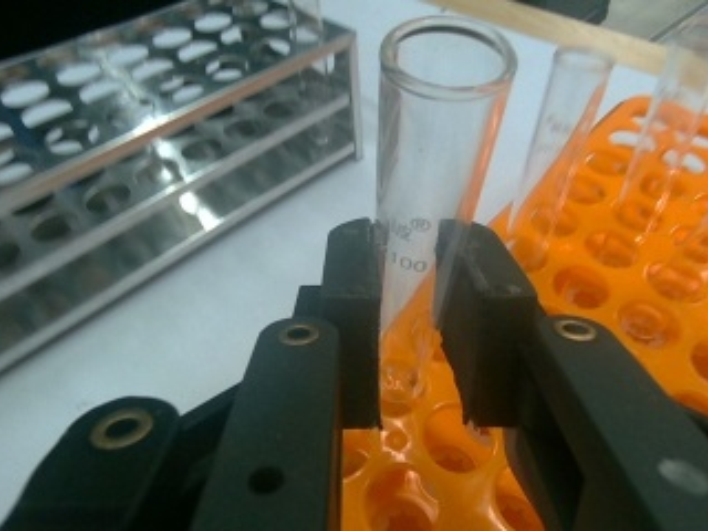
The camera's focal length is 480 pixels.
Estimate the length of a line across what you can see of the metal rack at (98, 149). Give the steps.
Real span ≈ 11.3 cm
Edge pixels: (26, 59), (154, 271)
Apparent span = sqrt((154 - 26)^2 + (271 - 59)^2) = 248 px
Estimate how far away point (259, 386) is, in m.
0.062
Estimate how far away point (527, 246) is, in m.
0.164
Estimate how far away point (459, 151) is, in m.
0.063
